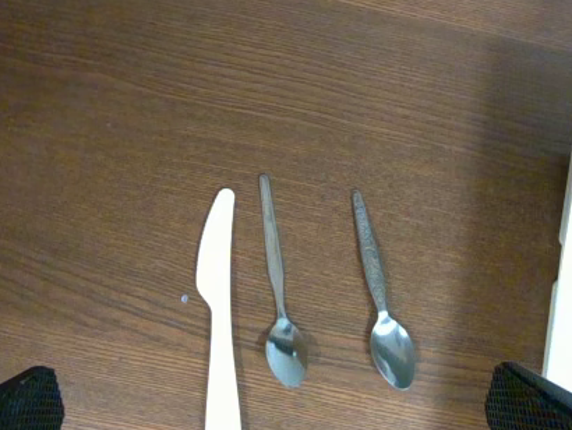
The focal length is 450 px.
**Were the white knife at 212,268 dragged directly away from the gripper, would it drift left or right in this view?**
Left

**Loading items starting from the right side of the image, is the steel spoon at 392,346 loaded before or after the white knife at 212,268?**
Before

